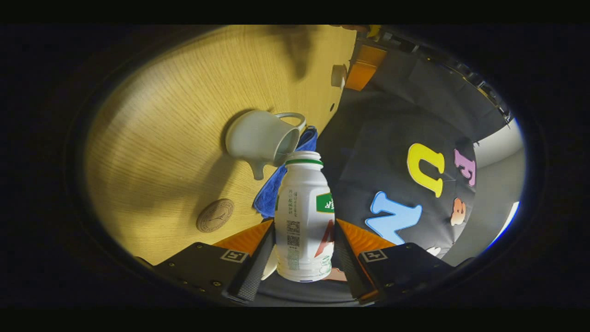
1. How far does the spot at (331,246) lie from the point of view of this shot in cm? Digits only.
12.7
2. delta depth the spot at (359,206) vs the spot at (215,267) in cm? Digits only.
51.0
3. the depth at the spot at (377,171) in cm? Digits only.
64.6
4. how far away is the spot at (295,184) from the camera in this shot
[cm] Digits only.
12.8
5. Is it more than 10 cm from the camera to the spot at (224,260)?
nope
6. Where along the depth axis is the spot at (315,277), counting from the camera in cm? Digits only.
11.5
